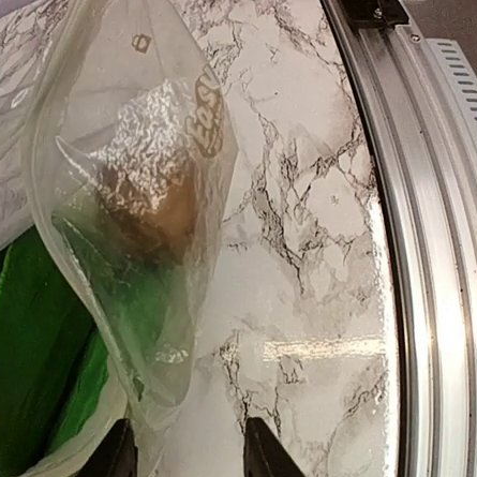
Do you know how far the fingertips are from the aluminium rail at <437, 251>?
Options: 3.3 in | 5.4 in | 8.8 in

8.8 in

